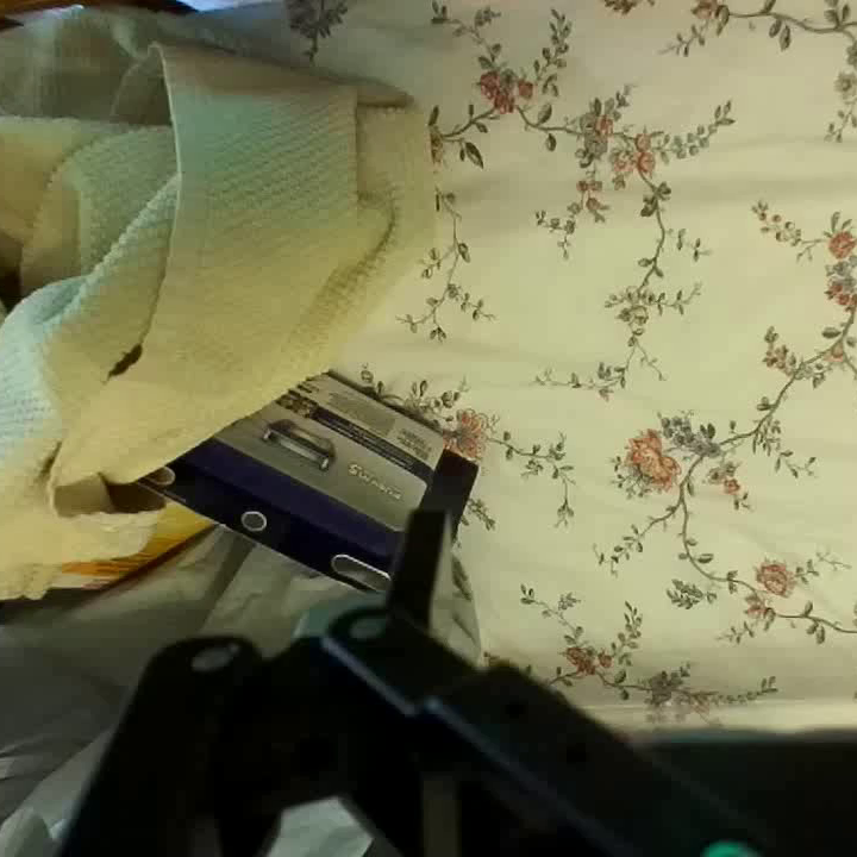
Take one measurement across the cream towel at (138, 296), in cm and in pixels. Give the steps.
Real size ≈ 30.9 cm
Edges: (35, 595), (222, 54)
Size in pixels = sqrt((222 - 35)^2 + (595 - 54)^2) = 572 px
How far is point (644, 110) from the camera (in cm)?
47.5
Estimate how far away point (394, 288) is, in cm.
50.8
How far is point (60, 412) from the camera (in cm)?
35.0
